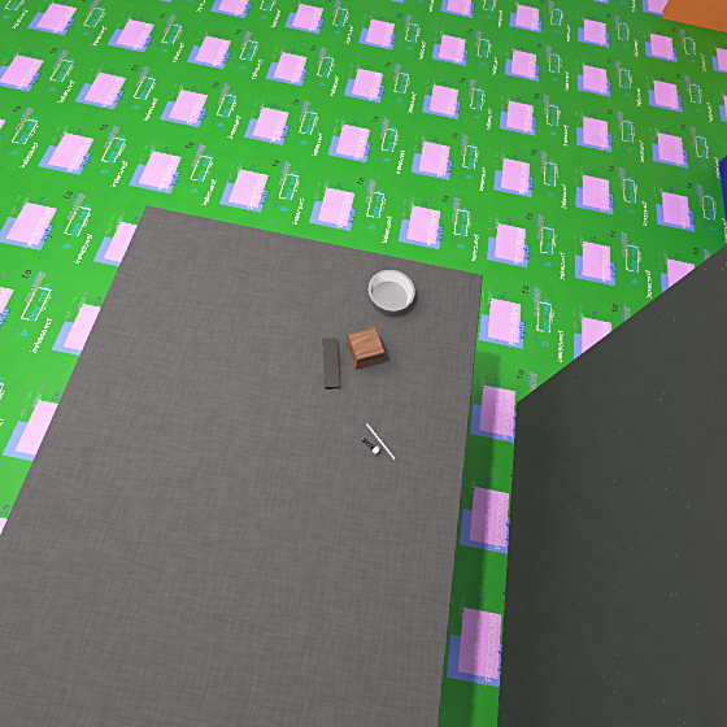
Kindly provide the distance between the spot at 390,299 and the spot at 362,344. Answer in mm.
127

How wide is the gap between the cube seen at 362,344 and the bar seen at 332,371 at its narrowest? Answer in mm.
17

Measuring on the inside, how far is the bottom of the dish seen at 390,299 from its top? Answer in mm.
23

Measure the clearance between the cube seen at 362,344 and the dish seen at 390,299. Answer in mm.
46

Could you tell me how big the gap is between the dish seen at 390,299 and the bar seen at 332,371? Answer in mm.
88

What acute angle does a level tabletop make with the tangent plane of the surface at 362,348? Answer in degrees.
1

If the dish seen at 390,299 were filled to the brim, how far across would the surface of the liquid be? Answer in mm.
73

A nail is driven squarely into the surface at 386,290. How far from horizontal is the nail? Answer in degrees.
90

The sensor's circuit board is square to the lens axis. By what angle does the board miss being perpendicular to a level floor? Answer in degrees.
68

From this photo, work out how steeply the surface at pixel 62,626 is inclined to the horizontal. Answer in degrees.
0

